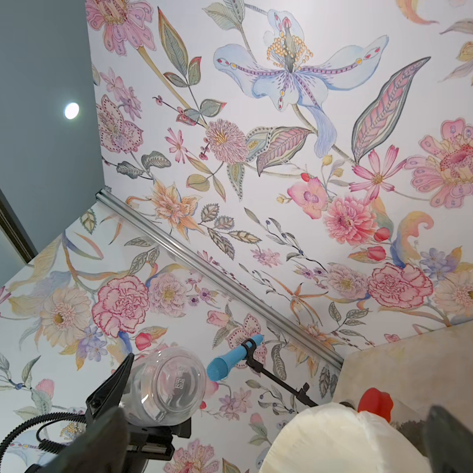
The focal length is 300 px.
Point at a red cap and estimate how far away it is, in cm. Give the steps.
Pixel: (376, 402)
Endpoints: (361, 397), (392, 409)
Size in pixels = sqrt((392 - 361)**2 + (409 - 397)**2) = 33 px
Real size ~ 5.8 cm
Depth = focal length * real size / size in pixels = 300 * 5.8 / 33 = 52.7 cm
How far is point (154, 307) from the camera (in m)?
0.91
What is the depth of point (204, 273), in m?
1.01
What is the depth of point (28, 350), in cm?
75.1
